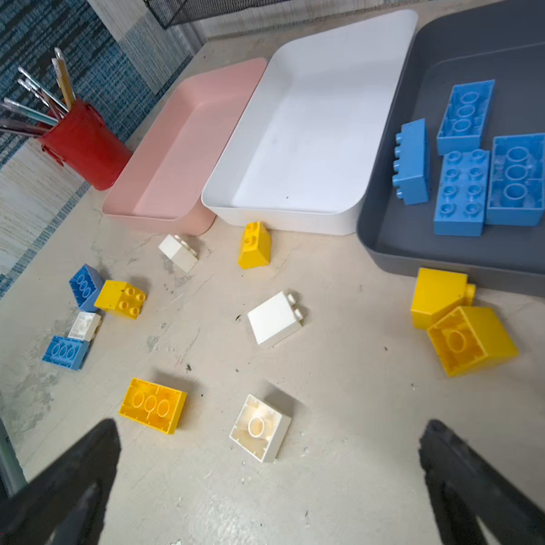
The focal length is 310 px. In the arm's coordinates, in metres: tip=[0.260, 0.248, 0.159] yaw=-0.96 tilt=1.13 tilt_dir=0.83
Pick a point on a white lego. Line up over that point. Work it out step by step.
White lego: at (260, 427)
Going straight down, the gripper lands at: (359, 473)
Gap right in the picture ≈ -0.062 m
Gap up in the picture ≈ 0.027 m
Picture right, in the arm's axes = (cos(yaw), sin(yaw)) = (cos(-0.96), sin(-0.96)) = (0.574, -0.819)
Picture up, in the arm's axes = (-sin(yaw), cos(yaw)) = (0.819, 0.574)
Move = gap right * picture right + gap up * picture up = -0.062 * (0.574, -0.819) + 0.027 * (0.819, 0.574) = (-0.013, 0.066) m
New position = tip + move = (0.260, 0.248) + (-0.013, 0.066) = (0.247, 0.314) m
Length of the move = sqrt((-0.013)^2 + 0.066^2) = 0.067 m
Lined up already (within 0.02 m)? 0.067 >= 0.02, so no
